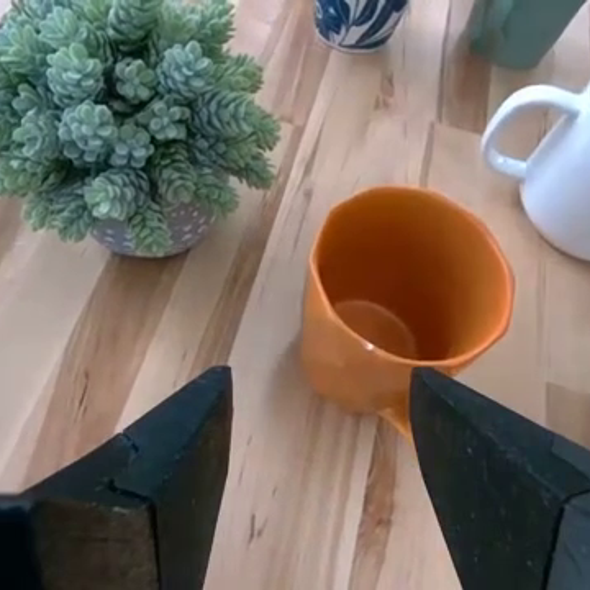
<question>To reach the handle @ column 541, row 95, does the orange mug @ column 410, row 284 need to go left or right, judging by the image?</question>
<answer>Right.</answer>
<question>In the image, does the orange mug @ column 410, row 284 appear up or down from the handle @ column 541, row 95?</question>
<answer>Down.</answer>
